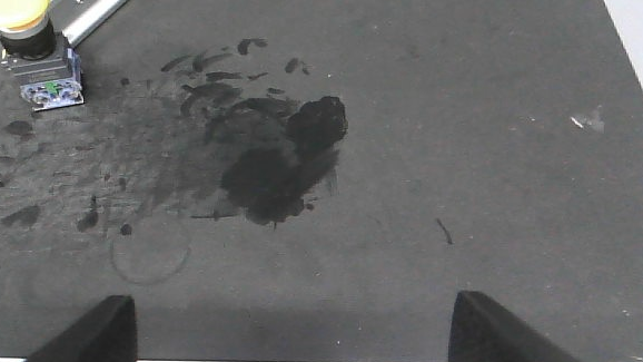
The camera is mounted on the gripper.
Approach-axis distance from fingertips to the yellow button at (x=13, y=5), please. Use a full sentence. Along the gripper's pointing direction, the yellow button at (x=13, y=5) lies ahead of the fingertips by 232 millimeters.
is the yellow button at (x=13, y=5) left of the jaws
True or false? True
